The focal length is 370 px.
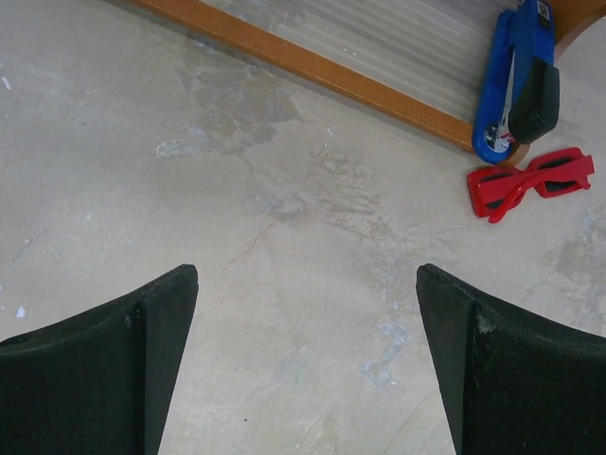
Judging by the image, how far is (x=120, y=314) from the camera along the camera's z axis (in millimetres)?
92

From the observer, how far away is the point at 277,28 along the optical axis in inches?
12.09

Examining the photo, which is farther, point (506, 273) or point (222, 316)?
point (506, 273)

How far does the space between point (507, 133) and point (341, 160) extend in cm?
14.0

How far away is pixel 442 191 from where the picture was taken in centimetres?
34.4

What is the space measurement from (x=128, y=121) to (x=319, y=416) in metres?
0.274

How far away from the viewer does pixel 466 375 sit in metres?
0.104

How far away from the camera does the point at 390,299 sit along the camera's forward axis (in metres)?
0.324

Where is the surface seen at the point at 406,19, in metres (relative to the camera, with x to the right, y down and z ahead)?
(0.090, -0.196, 0.340)

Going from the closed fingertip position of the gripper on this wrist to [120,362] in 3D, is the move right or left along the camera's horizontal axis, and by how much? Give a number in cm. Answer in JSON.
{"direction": "left", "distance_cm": 4.5}

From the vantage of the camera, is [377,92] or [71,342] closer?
[71,342]

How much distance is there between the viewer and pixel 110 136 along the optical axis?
0.269 metres

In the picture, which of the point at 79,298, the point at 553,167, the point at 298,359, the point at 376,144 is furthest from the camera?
the point at 553,167

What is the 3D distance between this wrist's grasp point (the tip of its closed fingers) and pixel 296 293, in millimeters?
156

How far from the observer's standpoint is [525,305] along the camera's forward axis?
14.36 inches

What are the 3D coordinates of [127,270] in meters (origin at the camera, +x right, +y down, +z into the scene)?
(-0.132, 0.028, 0.268)

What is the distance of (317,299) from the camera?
0.306 metres

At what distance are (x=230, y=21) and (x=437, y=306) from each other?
254 mm

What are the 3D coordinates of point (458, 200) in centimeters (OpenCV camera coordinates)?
(14.0, -3.0, 34.9)

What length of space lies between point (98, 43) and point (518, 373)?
0.324m

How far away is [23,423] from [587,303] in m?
0.473

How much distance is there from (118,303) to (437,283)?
99 millimetres

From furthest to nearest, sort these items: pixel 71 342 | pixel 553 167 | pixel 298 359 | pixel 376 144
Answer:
pixel 553 167, pixel 376 144, pixel 298 359, pixel 71 342

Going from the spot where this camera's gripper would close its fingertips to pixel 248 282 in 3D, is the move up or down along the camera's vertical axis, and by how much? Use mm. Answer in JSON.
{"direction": "down", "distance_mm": 23}

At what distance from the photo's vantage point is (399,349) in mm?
324

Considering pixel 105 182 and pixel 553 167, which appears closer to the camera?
pixel 105 182

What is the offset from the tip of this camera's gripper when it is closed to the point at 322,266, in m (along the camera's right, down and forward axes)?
(0.012, 0.013, 0.159)
